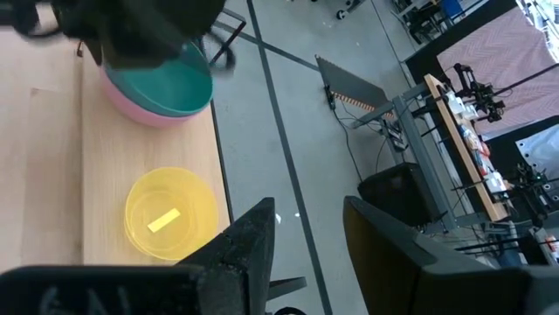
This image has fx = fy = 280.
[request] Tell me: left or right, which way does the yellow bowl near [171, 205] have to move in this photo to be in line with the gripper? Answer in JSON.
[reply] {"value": "right"}
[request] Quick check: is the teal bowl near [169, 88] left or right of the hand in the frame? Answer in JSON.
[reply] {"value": "left"}
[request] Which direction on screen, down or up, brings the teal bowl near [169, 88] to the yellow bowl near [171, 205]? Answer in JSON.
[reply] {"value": "down"}
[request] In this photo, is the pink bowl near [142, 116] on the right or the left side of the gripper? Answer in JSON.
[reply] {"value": "left"}
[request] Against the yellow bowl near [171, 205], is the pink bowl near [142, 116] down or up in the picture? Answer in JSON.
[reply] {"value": "up"}
